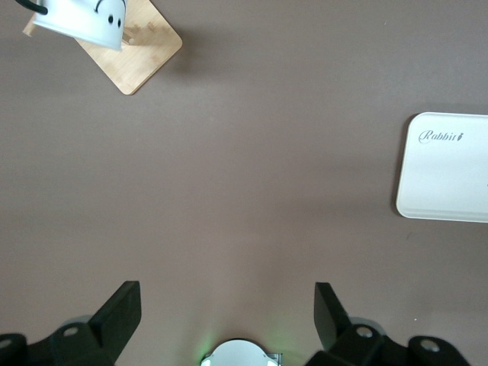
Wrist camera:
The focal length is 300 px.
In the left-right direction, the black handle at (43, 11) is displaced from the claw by 20.4 cm left.
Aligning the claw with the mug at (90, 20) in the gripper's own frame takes 16.4 cm left and 23.1 cm up.
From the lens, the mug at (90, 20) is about 32.6 cm away.
